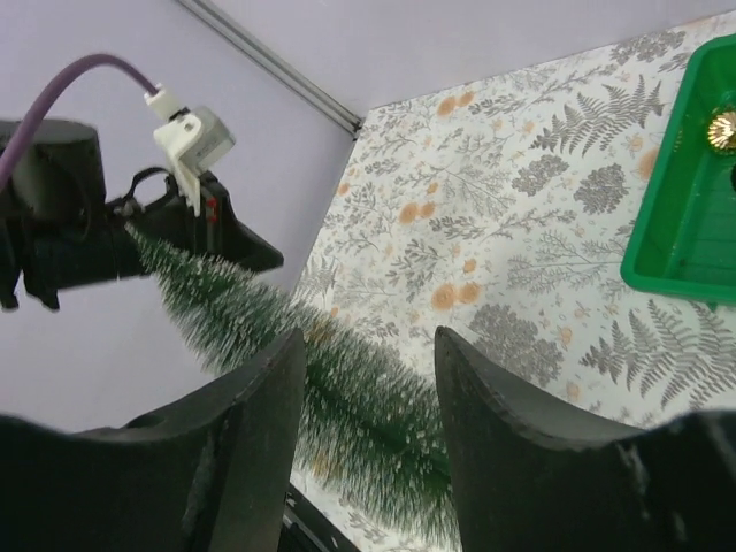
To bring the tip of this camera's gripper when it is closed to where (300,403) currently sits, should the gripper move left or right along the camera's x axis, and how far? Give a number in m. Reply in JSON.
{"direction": "left", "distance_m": 0.020}

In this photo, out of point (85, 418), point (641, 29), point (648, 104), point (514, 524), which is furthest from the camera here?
point (85, 418)

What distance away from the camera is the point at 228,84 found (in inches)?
33.40

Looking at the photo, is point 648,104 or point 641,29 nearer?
point 648,104

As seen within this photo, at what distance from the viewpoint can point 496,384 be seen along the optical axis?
93 millimetres

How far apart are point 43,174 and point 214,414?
11.60 inches

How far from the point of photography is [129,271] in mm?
348

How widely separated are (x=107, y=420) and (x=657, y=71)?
978mm

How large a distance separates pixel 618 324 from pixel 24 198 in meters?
0.50

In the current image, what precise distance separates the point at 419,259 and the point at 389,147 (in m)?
0.28

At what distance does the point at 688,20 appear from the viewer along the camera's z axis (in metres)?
0.50

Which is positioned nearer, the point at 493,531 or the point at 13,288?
the point at 493,531

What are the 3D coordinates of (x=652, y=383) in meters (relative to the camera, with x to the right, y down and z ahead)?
(0.249, 0.091, 0.397)

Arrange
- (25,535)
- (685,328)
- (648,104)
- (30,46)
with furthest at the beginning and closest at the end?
(30,46), (648,104), (685,328), (25,535)

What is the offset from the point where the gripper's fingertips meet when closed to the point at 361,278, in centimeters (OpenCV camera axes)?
(-1.6, -2.3, 60.8)

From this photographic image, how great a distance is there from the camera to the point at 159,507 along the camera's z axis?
5.6 cm

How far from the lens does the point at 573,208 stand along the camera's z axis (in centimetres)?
52.0

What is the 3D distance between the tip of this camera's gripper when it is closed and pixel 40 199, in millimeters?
272

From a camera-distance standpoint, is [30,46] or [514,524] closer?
[514,524]

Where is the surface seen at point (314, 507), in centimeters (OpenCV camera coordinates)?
(-8.3, 32.5, 64.2)

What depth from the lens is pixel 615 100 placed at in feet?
1.75

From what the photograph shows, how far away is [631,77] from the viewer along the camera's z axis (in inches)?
20.73

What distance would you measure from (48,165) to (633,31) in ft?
2.05

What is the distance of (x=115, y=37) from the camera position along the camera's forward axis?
0.73m

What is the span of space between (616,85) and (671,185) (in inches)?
7.92

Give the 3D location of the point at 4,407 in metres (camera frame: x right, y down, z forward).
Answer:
(-0.582, 0.200, 0.703)

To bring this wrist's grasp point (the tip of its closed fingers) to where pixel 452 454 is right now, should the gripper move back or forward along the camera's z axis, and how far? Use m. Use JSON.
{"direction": "back", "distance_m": 0.032}
